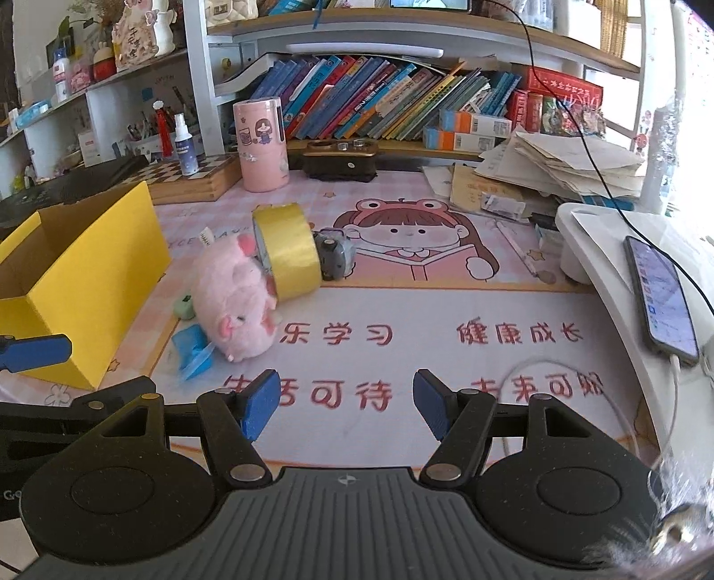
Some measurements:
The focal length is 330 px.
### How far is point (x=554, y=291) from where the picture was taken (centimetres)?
33 centimetres

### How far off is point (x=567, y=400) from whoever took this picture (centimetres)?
22 centimetres

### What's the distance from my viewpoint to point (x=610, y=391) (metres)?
0.22 metres

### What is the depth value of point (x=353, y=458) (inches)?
8 inches

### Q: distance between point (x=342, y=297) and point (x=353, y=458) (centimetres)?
17 centimetres

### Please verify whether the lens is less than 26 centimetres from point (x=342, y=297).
No

